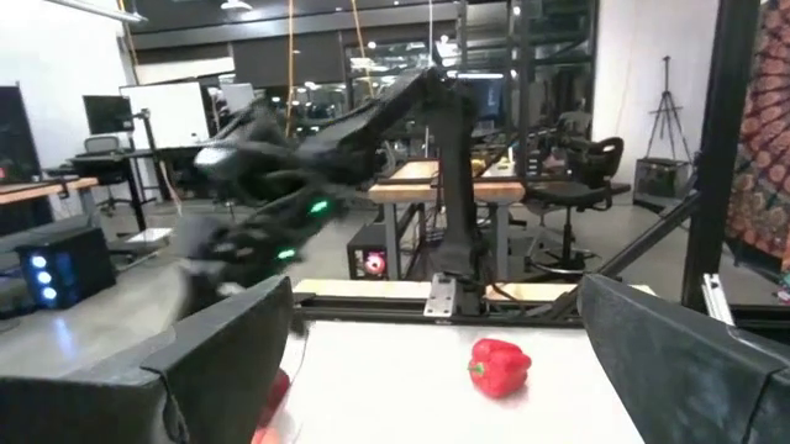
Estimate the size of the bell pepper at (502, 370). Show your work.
Actual size ≈ 7.6 cm
Edge pixels: (469, 361), (526, 377)
Size in the image = sqrt((526 - 469)^2 + (377 - 361)^2) = 59 px
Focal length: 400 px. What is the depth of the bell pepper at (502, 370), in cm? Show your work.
Depth = focal length * actual size / size in the image = 400 * 7.6 / 59 = 51.5 cm
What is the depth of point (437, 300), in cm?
77.5
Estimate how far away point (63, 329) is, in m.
2.394
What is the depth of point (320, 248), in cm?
349.7
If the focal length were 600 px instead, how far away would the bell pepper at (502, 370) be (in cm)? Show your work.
Depth = focal length * actual size / size in the image = 600 * 7.6 / 59 = 77.3 cm
